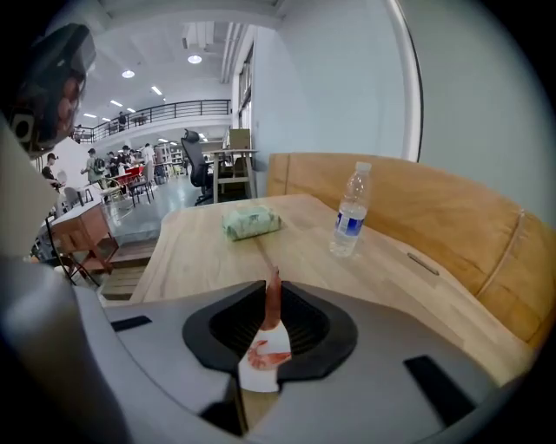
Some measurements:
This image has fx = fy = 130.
Q1. Estimate depth: the shrimp at (273, 306). Measure in millimeters. No need to be exact.
A1. 97

Q2. Estimate depth: the spot at pixel (234, 107). Measure in millimeters. No need to be exact.
A2. 4196

Q3. Estimate depth: the spot at pixel (337, 186). Measure in millimeters. No need to be exact.
A3. 625

Q4. Estimate depth: the spot at pixel (223, 111). Measure in millimeters. No need to be exact.
A4. 4720

Q5. Estimate depth: the spot at pixel (174, 290). Measure in millimeters. No need to be exact.
A5. 200

Q6. Estimate depth: the spot at pixel (258, 103). Measure in millimeters. No need to be exact.
A6. 1618

Q7. Quick one: depth of the spot at pixel (245, 210), in millimeters? No need to be exact.
A7. 399

Q8. Estimate how far from the lens the spot at pixel (168, 130) is. Measure in millimeters. No need to be exact.
A8. 4318

